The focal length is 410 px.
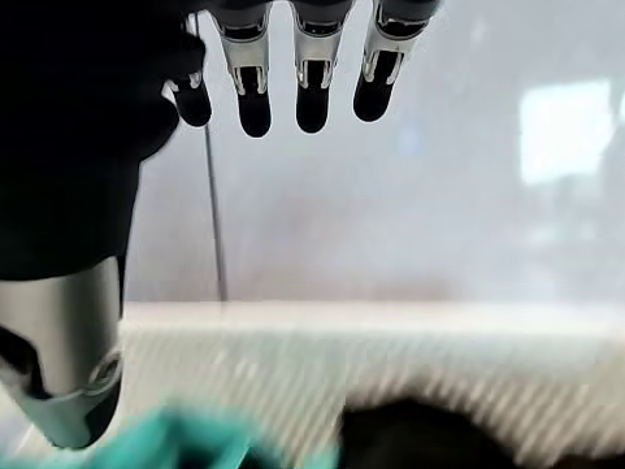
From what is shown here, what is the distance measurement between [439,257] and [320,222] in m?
0.134

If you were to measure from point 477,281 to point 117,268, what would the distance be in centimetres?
42.9

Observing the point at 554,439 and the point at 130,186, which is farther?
the point at 554,439

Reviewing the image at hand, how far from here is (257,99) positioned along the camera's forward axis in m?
0.164

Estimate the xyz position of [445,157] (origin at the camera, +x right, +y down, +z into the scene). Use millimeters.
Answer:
(136, -79, 436)

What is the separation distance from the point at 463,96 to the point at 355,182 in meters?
0.135

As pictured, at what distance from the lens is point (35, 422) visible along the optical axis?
8.5 cm

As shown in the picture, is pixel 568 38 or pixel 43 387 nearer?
pixel 43 387

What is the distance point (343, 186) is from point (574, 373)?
0.274 m

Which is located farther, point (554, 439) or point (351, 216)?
point (351, 216)

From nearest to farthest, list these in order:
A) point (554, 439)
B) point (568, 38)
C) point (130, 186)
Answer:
1. point (130, 186)
2. point (554, 439)
3. point (568, 38)

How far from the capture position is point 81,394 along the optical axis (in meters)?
0.081

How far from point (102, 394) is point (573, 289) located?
46.3cm

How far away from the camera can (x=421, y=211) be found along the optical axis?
446 mm

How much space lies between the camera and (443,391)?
0.248 metres

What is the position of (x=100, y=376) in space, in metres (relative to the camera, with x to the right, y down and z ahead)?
(-0.044, 0.030, 0.083)

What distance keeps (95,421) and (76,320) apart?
3.3 cm

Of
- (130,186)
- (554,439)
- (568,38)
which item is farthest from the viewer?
(568,38)

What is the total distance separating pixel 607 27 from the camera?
403mm

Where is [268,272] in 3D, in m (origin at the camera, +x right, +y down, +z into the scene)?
(-0.053, 0.045, 0.484)

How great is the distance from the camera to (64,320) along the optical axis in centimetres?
7.1

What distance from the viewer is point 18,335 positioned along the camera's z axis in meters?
0.069

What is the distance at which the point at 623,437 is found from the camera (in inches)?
9.22
